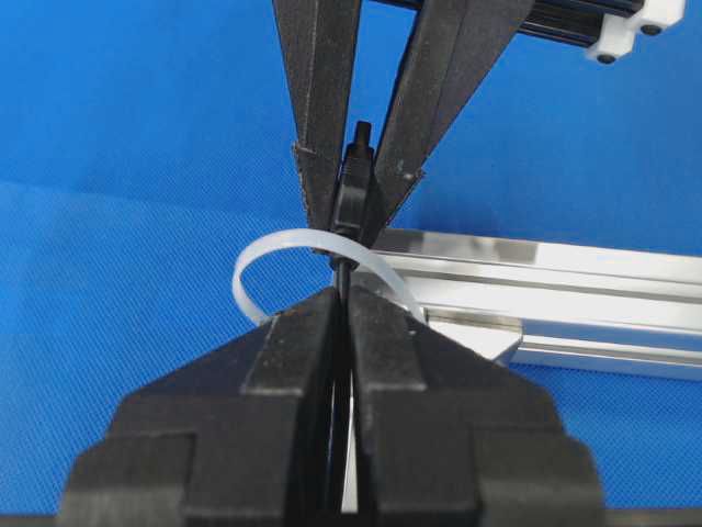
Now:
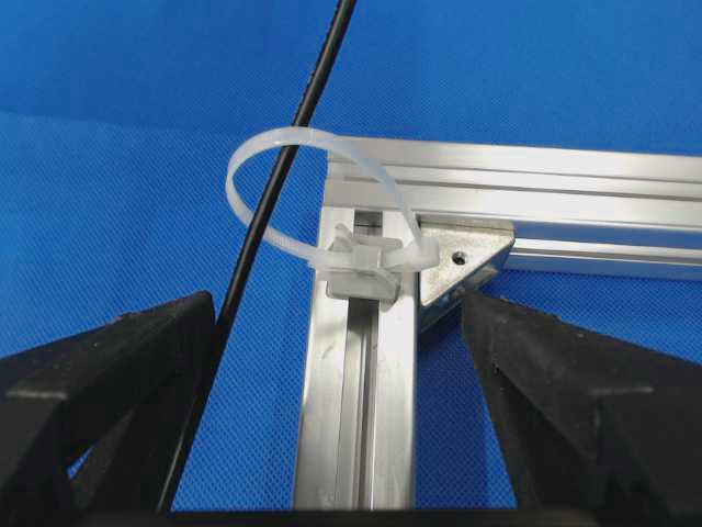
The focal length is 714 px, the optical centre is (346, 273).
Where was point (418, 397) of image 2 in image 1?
hidden
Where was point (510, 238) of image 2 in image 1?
[519, 335]
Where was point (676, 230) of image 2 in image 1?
[686, 332]
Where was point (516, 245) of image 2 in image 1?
[525, 340]
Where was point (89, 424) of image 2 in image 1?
on the gripper
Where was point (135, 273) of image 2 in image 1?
[136, 354]
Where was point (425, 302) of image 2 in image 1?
hidden
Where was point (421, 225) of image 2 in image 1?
[429, 319]
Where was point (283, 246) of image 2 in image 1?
hidden
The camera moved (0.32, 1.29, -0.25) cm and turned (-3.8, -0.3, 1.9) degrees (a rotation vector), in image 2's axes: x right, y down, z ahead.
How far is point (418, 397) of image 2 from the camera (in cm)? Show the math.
Match in image 1: hidden, so can't triangulate
Estimated depth: about 21.1 cm
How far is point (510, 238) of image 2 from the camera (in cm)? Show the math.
Match in image 1: (519, 335)
Lens distortion: small
Without the rotation = (519, 335) rotated by (3.8, 0.3, -1.9) degrees = (524, 282)
Shift in y = 282 - 238 = 44 px
Pixels from centre = 282 - 273 = 9 px
Depth = (focal length * move down - pixels from centre * move ahead) / shift = (714 * 1.29 - 9 * (-0.25)) / 44 = (921.06 - (-2.25)) / 44 = 923.31 / 44 = 21.0 cm
